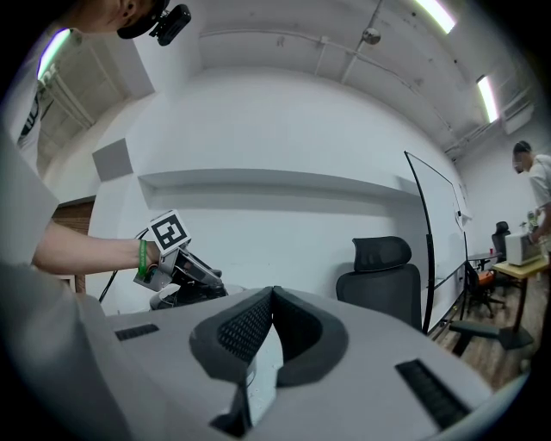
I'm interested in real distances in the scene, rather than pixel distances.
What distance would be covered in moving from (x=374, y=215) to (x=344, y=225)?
0.278 m

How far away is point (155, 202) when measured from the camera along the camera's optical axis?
0.631m

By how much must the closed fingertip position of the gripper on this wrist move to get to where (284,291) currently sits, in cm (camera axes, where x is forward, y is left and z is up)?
(-1.0, -1.5, -0.3)

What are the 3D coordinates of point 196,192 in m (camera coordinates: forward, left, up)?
(0.678, 0.450, 0.172)

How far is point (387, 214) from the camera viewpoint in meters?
0.795

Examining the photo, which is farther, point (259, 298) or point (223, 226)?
point (223, 226)

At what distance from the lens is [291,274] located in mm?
632

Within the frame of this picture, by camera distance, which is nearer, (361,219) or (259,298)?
(259,298)

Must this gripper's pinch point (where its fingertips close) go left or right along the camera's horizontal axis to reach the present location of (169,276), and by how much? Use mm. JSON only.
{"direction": "left", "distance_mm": 201}

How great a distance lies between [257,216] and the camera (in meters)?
0.686

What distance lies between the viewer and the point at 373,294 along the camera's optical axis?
430 mm

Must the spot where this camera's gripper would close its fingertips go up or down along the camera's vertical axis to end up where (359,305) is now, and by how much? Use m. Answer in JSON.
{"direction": "down", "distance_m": 0.281}

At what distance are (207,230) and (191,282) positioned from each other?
1.447ft

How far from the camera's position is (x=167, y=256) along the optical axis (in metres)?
0.194

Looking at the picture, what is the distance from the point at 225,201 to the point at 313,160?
0.516 metres

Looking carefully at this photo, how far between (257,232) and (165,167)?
0.594m

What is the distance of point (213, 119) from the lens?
619mm

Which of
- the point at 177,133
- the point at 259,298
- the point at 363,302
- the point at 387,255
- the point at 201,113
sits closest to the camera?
the point at 259,298

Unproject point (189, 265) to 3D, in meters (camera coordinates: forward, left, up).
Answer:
(0.223, 0.167, -0.086)

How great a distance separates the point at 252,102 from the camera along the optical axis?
2.287ft

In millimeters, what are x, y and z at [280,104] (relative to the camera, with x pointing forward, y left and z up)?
(717, -40, 814)

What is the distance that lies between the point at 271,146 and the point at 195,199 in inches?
20.08

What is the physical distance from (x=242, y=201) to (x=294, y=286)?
530 mm

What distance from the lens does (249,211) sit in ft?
2.254

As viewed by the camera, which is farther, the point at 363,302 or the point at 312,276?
the point at 312,276

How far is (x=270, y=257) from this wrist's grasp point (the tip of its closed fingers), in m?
0.550

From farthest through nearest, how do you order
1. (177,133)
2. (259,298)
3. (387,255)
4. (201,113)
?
(201,113)
(177,133)
(387,255)
(259,298)
